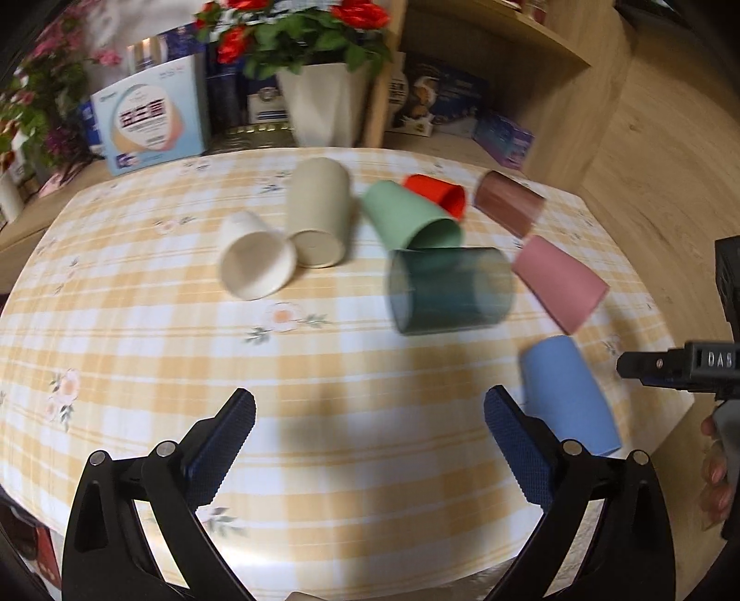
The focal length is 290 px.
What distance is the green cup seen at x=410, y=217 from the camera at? Approx. 235 mm.
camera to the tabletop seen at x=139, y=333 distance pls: Approx. 198 mm.
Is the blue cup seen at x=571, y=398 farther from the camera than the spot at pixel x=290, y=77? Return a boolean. False
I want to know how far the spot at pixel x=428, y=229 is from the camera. Approx. 255 mm.
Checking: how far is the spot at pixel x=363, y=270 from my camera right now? Approx. 276 mm.
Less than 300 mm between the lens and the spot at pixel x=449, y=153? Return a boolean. False
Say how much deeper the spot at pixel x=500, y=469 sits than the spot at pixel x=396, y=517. Approx. 24 mm.
